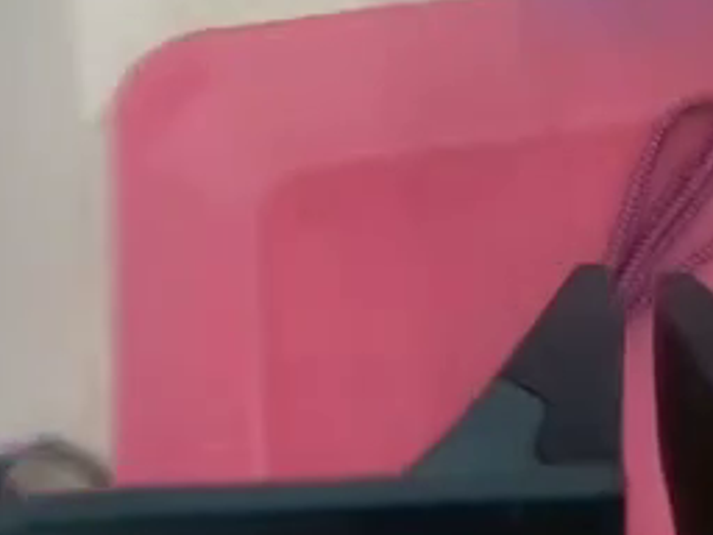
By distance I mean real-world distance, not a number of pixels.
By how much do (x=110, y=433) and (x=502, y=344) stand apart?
0.11 metres

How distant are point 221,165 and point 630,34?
11.5 cm

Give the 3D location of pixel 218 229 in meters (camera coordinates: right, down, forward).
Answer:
(-0.035, -0.011, 0.260)

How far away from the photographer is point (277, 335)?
269mm

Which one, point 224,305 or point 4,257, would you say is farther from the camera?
point 4,257

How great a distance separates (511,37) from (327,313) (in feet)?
0.31

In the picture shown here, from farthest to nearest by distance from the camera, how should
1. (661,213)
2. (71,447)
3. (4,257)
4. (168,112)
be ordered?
(4,257) → (71,447) → (661,213) → (168,112)

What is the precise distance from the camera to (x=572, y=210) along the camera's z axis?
0.26 m

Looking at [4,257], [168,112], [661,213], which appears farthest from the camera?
[4,257]

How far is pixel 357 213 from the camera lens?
0.898 feet

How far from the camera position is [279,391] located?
0.869 feet

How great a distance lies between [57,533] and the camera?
0.129ft

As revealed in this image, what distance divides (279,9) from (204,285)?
101mm

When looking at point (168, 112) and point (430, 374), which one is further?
point (430, 374)

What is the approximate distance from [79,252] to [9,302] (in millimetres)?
23

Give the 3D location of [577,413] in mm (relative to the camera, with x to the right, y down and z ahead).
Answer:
(17, 11, 70)

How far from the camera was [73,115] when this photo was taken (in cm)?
30.3

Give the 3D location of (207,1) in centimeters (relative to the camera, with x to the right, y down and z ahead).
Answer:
(-4.6, -8.6, 30.4)

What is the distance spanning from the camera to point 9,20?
1.043 ft

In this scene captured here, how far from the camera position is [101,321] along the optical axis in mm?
281

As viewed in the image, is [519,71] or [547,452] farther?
[519,71]

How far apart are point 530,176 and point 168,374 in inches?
4.43

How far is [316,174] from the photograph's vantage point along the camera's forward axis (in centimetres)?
27.9
